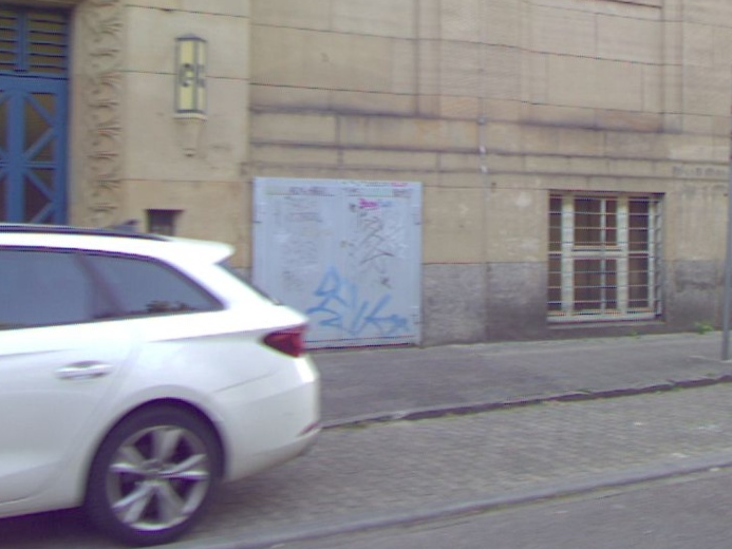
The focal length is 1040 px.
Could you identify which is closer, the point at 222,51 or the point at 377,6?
the point at 222,51

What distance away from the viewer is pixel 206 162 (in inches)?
366

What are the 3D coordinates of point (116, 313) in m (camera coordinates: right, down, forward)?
(-1.18, 0.17, 4.90)

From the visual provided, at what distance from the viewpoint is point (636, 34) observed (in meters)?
12.1

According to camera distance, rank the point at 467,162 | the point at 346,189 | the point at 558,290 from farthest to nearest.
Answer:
the point at 558,290 > the point at 467,162 > the point at 346,189

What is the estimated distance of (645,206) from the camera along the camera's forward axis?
1213cm

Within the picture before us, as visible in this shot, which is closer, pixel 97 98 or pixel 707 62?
pixel 97 98

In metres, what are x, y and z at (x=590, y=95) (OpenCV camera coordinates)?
(2.56, -1.96, 11.79)

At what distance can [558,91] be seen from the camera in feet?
37.8

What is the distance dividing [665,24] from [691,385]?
4795mm

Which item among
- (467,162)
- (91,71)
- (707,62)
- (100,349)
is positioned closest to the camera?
(100,349)

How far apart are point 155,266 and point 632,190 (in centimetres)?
799

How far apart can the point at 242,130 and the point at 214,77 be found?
0.54 meters

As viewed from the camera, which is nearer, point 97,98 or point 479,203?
point 97,98

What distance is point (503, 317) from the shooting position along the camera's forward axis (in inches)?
435

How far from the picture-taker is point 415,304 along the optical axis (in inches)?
414

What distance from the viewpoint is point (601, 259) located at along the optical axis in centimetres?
1196

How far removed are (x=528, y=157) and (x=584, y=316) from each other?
1.85 m

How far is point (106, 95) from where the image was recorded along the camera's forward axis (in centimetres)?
888

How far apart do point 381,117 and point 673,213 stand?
400 cm

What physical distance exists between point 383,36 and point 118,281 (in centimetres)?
619

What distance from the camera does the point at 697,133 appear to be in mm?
12397

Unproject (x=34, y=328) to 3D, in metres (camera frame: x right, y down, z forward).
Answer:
(-1.48, 0.23, 4.64)
